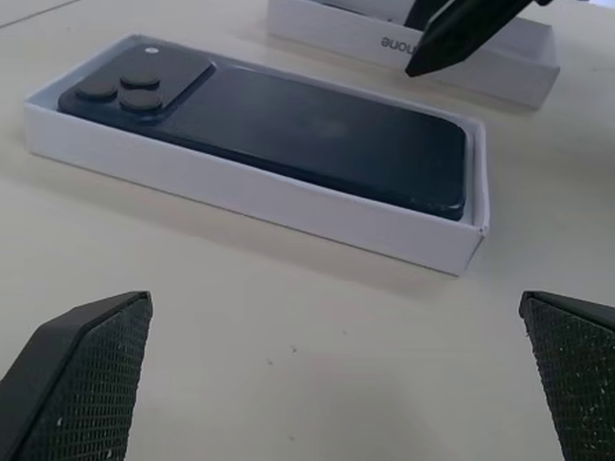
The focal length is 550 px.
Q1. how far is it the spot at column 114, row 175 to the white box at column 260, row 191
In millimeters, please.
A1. 58 millimeters

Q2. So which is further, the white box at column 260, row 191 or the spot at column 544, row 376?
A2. the white box at column 260, row 191

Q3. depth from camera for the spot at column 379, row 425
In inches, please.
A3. 5.3 inches

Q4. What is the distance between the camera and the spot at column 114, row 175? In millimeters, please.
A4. 202 millimeters

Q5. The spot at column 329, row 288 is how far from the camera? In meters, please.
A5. 0.181 meters

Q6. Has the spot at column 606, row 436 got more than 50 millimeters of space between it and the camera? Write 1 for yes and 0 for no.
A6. 1

